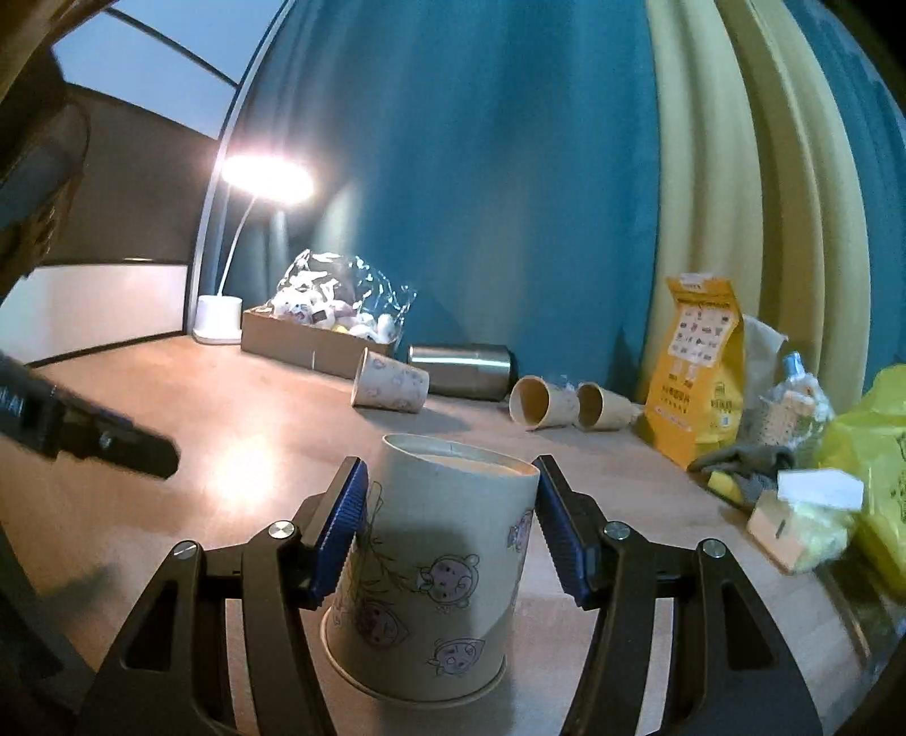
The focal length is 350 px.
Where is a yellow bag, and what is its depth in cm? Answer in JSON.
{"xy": [693, 407], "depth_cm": 37.4}
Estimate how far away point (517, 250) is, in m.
0.556
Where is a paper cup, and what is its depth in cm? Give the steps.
Position in the image: (385, 381)
Edges: (355, 376), (426, 396)
Size in the image = sqrt((426 - 355)^2 + (396 - 376)^2) = 74 px
True size ≈ 8.7 cm
Distance from the camera = focal length * true size / size in the image = 350 * 8.7 / 74 = 41.1 cm
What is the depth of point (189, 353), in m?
0.426
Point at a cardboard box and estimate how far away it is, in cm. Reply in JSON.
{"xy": [303, 346], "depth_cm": 49.2}
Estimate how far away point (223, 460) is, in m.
0.225
